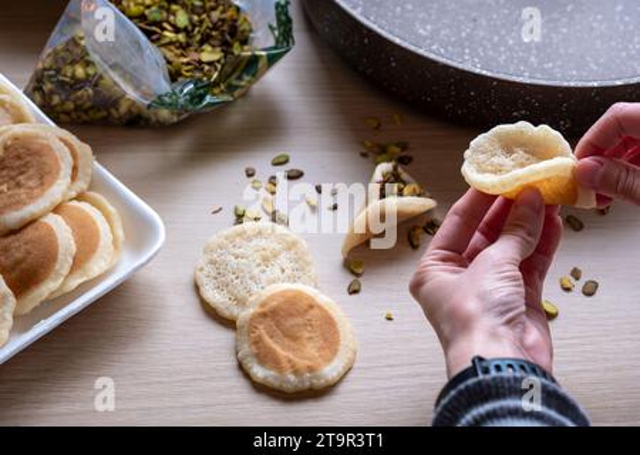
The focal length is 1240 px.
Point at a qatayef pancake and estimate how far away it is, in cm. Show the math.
Pixel: (525, 165)
Edges: (467, 150), (593, 192)
Size in the image = sqrt((593 - 467)**2 + (192 - 150)**2) = 133 px
Real size ~ 7.9 cm
Distance from the camera = focal length * real size / size in the image = 1240 * 7.9 / 133 = 73.7 cm
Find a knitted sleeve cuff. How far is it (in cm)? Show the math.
Pixel: (508, 404)
Edges: (438, 403), (580, 408)
Size in the image = sqrt((580 - 438)**2 + (408 - 403)**2) = 142 px
Real size ~ 7.2 cm
Distance from the camera = focal length * real size / size in the image = 1240 * 7.2 / 142 = 62.9 cm
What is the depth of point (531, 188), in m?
0.71
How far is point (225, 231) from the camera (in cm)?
82.7
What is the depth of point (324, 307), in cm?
78.7
